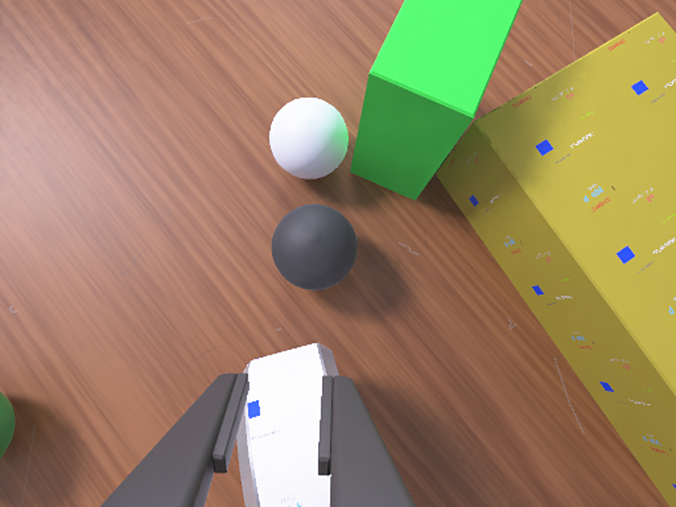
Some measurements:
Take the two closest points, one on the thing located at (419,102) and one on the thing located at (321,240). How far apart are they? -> About 1.1 inches
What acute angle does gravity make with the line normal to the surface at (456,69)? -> About 0 deg
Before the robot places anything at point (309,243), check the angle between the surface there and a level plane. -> About 10 deg
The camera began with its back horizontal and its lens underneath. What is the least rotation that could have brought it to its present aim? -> About 11 deg
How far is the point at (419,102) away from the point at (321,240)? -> About 2.6 inches
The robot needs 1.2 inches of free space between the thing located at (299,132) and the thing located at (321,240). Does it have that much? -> No
